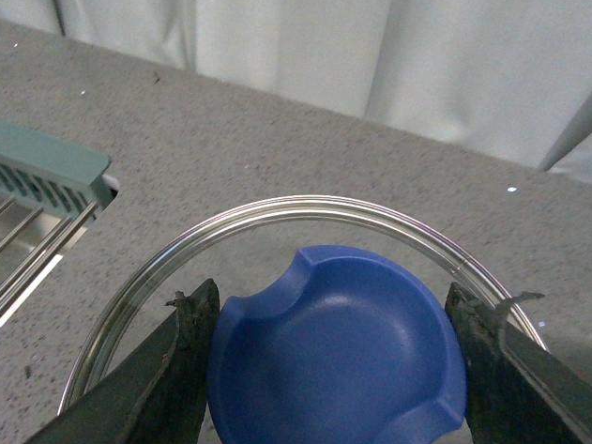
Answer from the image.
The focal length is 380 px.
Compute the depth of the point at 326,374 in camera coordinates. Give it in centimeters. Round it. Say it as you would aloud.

nine centimetres

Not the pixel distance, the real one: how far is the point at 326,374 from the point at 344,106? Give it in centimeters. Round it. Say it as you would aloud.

thirty-five centimetres

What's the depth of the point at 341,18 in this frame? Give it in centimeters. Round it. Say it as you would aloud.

thirty-three centimetres

